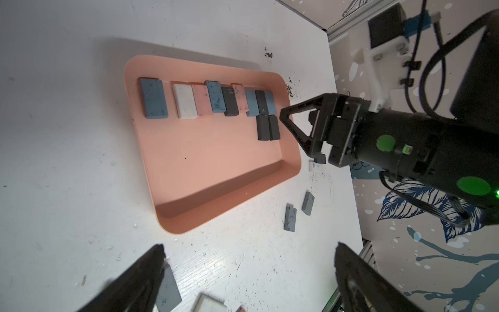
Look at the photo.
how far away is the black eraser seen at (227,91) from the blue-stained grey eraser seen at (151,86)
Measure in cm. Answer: 11.3 centimetres.
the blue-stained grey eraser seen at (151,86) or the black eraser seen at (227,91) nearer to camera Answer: The blue-stained grey eraser.
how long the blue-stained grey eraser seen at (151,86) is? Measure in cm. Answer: 4.6 centimetres.
